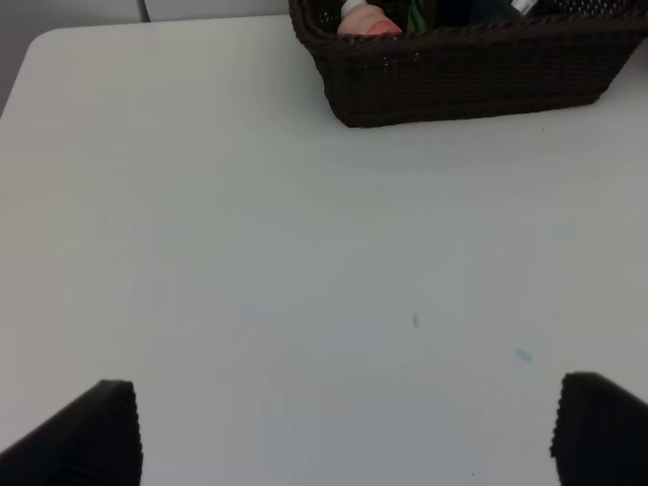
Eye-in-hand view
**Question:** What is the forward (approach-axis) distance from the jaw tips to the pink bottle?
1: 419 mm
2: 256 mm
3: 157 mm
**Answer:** 1

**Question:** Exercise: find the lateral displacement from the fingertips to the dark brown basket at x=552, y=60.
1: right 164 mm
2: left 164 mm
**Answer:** 1

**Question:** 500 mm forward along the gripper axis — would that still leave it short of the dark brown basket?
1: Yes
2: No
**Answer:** 2

